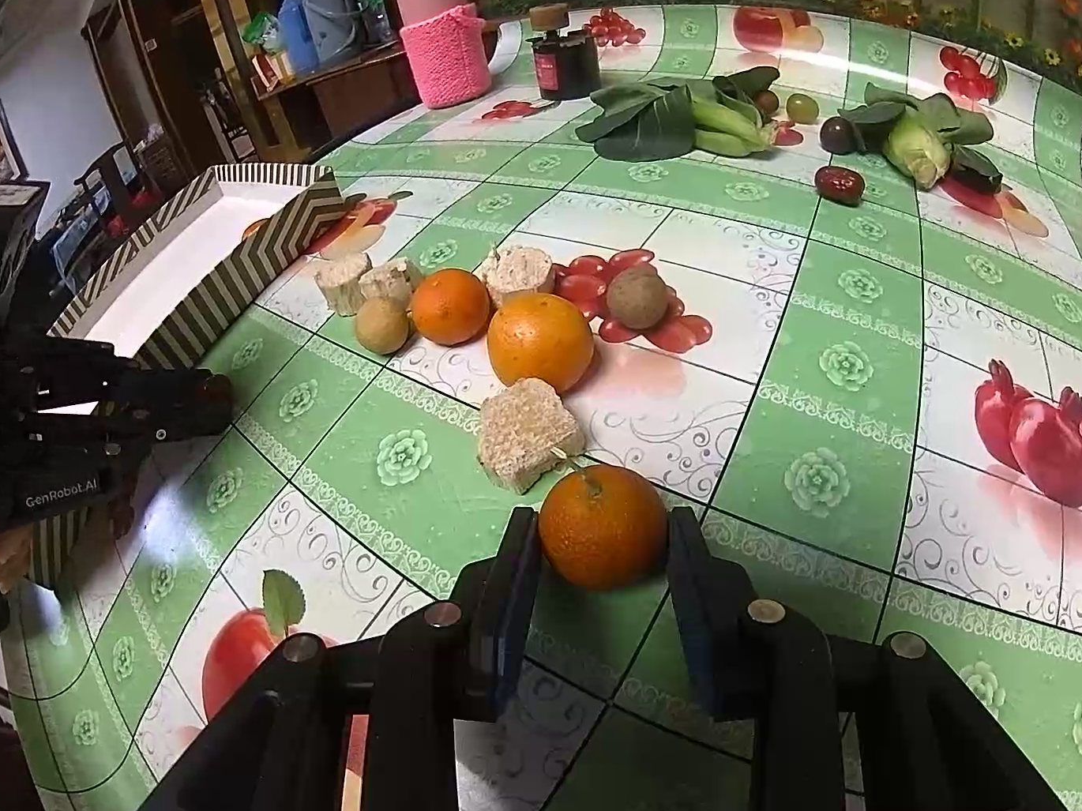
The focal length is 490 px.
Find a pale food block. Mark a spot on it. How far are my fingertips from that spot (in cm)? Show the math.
Where the fingertips would meet: pixel (604, 530), depth ≈ 12.9 cm
Pale food block: pixel (528, 436), depth ≈ 13.3 cm
Forward = object depth - fingertip depth = 13.3 - 12.9 = 0.4 cm
Right of the fingertips ≈ -2.1 cm
Down from the fingertips ≈ -2.6 cm
Distance = √(forward² + right² + down²) = √(0.4² + (-2.1)² + (-2.6)²) = 3.4 cm
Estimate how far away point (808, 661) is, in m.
0.060
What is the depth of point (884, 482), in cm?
12.7
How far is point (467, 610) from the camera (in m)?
0.076
